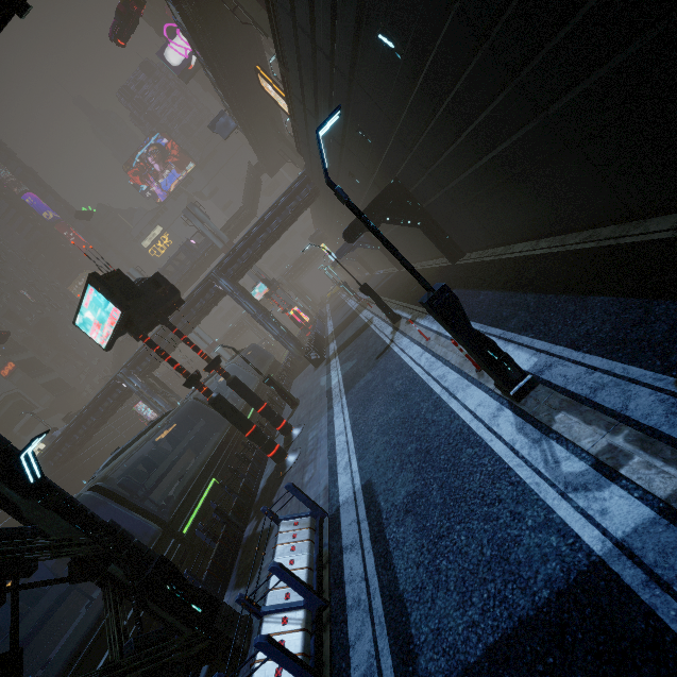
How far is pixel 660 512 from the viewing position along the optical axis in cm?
339

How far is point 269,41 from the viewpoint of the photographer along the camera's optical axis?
39.7 m

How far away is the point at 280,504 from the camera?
11.0m

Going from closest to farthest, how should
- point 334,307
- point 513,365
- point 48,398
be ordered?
point 513,365
point 334,307
point 48,398

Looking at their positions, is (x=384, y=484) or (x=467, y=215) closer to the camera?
(x=384, y=484)

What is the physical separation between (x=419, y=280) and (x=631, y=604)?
15.2ft

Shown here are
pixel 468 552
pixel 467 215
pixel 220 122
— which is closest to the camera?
pixel 468 552

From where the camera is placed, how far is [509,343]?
769 cm

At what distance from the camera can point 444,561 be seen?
15.8ft

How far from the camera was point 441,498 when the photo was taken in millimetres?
5749

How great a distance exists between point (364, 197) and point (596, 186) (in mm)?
18050

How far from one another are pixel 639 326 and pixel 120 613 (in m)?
10.5

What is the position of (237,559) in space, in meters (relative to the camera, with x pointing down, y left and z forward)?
(6.70, 3.06, 10.29)

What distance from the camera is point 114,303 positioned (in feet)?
36.1

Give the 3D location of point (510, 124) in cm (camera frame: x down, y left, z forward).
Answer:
(-505, -407, 805)

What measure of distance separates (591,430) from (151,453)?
15105 mm

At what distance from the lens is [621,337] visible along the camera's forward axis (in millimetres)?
5383

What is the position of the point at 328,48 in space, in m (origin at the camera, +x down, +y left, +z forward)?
(-9.92, 0.33, 11.65)

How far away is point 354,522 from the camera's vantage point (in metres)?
7.15

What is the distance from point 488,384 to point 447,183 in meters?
8.73

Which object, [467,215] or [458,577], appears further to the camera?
[467,215]

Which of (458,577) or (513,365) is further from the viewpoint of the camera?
(513,365)

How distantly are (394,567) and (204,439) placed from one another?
52.9ft
